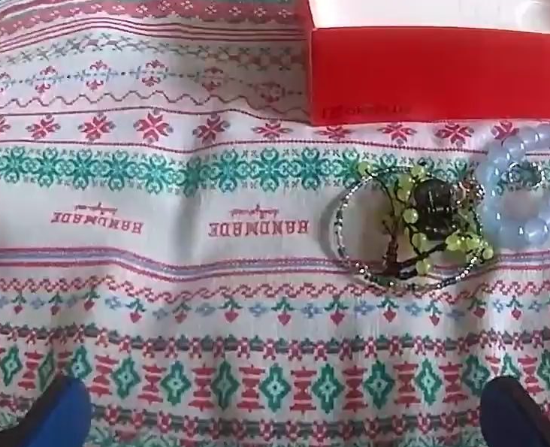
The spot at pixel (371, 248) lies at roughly 18.0 centimetres from the camera.
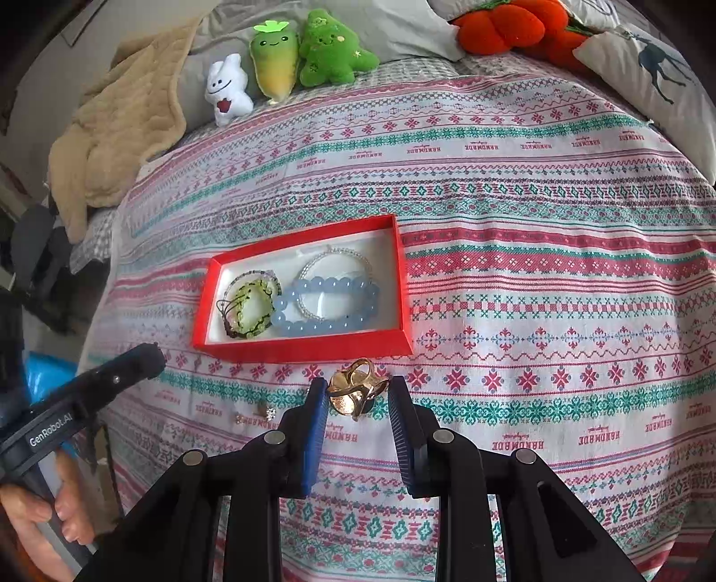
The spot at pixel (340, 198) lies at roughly 27.5 centimetres from the camera.
